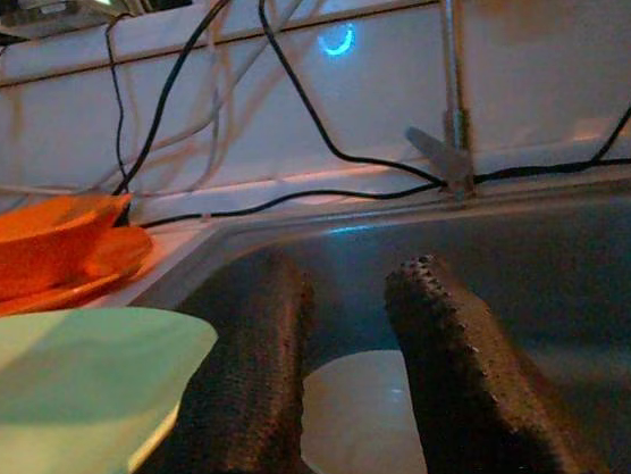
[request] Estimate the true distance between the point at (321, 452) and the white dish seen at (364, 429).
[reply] About 0.041m.
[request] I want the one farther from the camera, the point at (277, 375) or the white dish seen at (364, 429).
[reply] the white dish seen at (364, 429)
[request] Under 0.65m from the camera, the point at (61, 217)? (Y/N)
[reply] Y.
